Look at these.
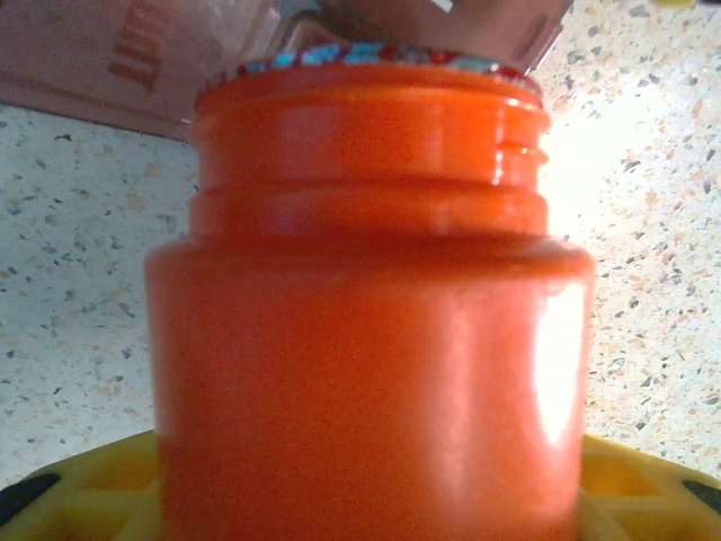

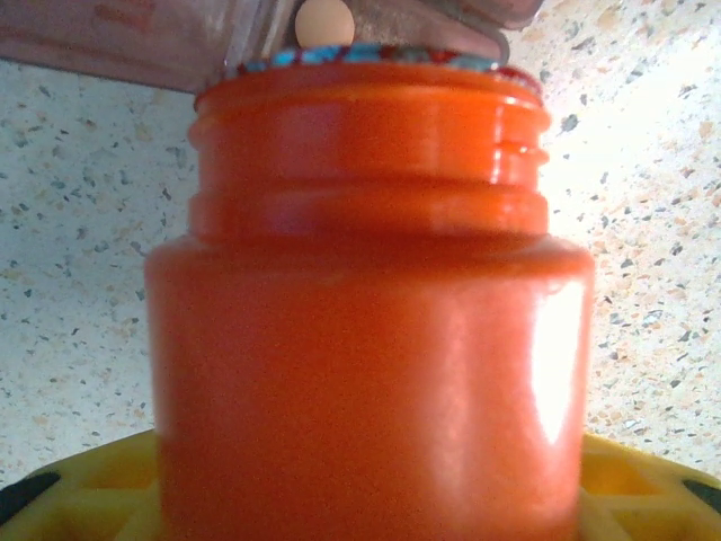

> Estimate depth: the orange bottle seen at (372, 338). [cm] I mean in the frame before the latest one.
4.4 cm.
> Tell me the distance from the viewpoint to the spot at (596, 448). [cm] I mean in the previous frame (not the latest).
7.0 cm.
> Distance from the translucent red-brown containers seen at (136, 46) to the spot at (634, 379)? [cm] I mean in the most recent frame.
15.5 cm.
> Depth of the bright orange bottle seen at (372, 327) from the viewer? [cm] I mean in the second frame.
4.3 cm.
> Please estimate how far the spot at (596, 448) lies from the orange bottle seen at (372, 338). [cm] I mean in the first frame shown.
5.0 cm.
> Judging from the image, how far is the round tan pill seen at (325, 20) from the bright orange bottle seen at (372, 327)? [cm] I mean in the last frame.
5.9 cm.
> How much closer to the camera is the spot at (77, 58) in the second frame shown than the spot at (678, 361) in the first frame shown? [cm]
4.3 cm.
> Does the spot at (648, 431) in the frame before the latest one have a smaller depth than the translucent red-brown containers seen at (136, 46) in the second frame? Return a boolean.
False
